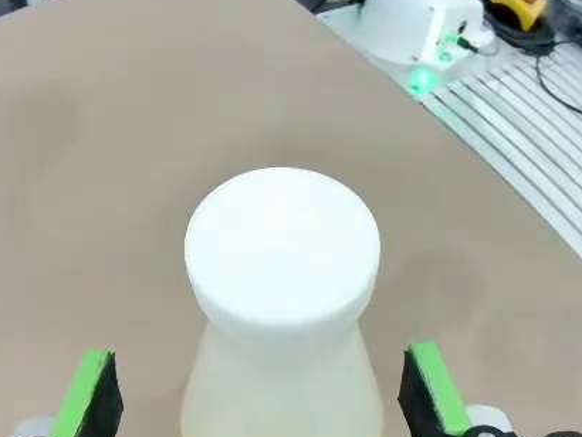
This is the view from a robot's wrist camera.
Input: Which is nearer to the camera, would you say: the spot at (388, 247) or the flask at (281, 321)?
Output: the flask at (281, 321)
Input: Estimate how far from the lens the spot at (36, 257) is. I need it in inches.
Output: 13.0 in
Input: Using depth, how far is the flask at (281, 321) from the spot at (87, 288) (inches)?
Output: 9.4 in
Input: If I'm looking through this camera, how far away is the spot at (508, 251) (inches)?
Output: 13.3 in
